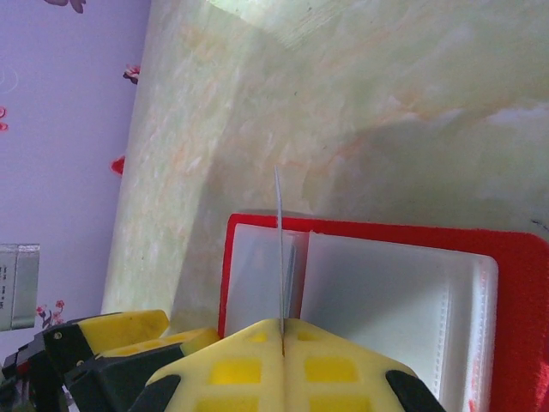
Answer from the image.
Operator: Tell me the distance between the camera and point (x=140, y=245). In cm, please.
Robot: 38.0 cm
Operator: the depth at point (x=383, y=27)? In cm, please.
Robot: 13.7 cm
Operator: Tell me which of point (x=385, y=325) and point (x=67, y=305) sits nearer to the lens.
Robot: point (x=385, y=325)
Operator: Tell me the distance from the viewpoint to point (x=32, y=45). In cm, please.
Robot: 53.2 cm
Operator: Distance between point (x=32, y=45) and point (x=140, y=245) please
In cm, please.
Robot: 41.4 cm
Operator: Length of the straight line joining point (x=385, y=325) and point (x=190, y=351)? In cm, please.
Robot: 9.9 cm
Operator: Is point (x=357, y=200) or point (x=190, y=351) the nearer one?
Robot: point (x=357, y=200)
